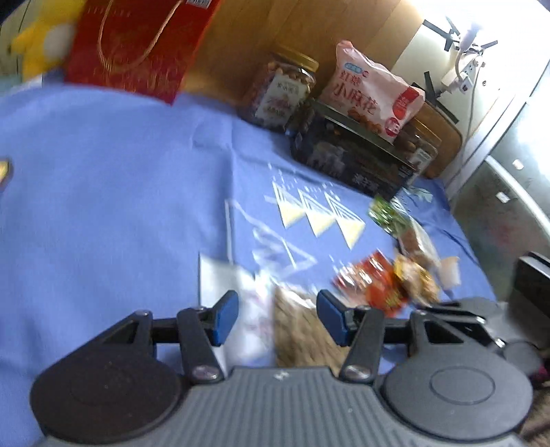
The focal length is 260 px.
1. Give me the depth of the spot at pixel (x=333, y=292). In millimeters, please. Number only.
211
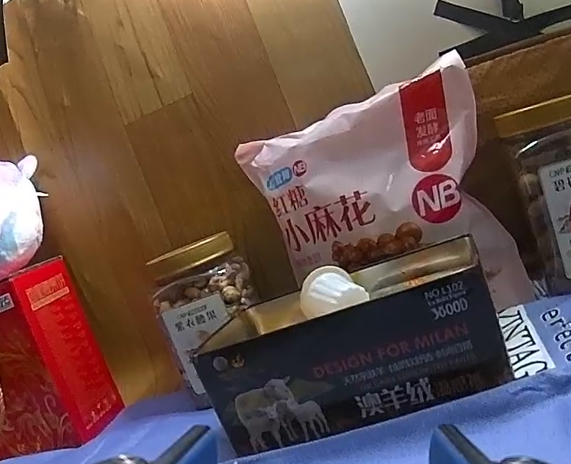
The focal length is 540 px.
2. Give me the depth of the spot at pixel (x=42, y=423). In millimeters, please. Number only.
515
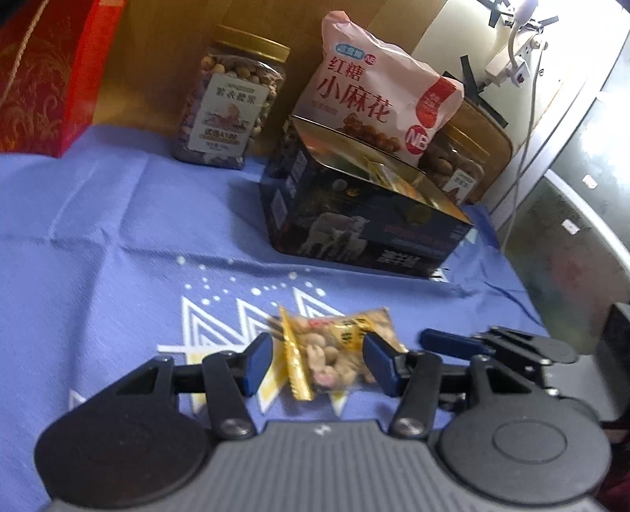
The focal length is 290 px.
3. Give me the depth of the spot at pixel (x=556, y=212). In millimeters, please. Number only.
485
